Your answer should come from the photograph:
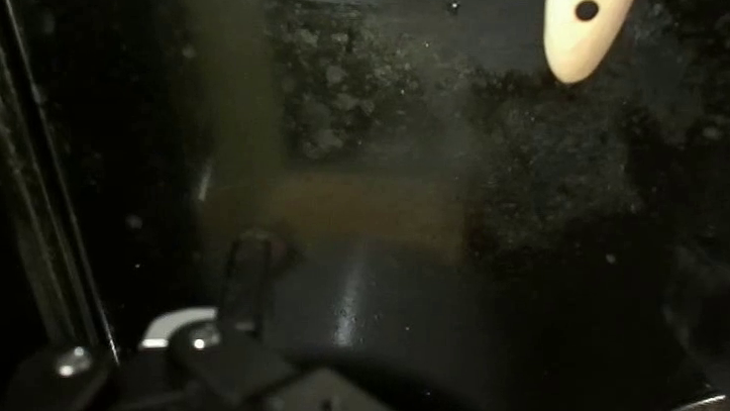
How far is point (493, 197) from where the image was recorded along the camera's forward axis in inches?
12.96

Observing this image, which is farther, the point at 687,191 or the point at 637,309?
the point at 637,309

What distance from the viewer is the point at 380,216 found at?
0.345 m

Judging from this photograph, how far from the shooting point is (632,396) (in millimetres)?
371

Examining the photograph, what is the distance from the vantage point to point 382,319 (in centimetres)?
37.6

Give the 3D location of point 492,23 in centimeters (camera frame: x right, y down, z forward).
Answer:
(4.9, -7.1, 29.0)

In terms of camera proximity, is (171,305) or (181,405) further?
(171,305)

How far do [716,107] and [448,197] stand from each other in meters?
0.112

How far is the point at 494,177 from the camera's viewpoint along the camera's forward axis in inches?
12.75

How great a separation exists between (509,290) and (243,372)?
262mm

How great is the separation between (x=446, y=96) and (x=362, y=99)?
0.036m

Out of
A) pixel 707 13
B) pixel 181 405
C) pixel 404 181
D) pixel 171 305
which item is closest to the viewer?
pixel 181 405

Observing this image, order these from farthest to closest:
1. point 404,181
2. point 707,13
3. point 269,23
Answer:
point 404,181, point 269,23, point 707,13

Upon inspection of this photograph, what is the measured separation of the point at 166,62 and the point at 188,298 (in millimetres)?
133

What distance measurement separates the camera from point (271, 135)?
333mm

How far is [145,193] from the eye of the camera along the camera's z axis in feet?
1.189

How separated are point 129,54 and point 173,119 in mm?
35

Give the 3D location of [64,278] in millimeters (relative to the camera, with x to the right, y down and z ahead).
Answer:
(-158, 38, 383)

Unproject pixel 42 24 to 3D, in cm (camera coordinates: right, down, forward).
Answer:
(-14.4, -8.1, 32.5)

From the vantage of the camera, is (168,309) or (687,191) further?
(168,309)

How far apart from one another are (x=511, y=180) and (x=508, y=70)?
0.050 meters

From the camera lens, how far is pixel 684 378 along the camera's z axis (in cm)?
35.9

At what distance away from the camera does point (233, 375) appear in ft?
0.347
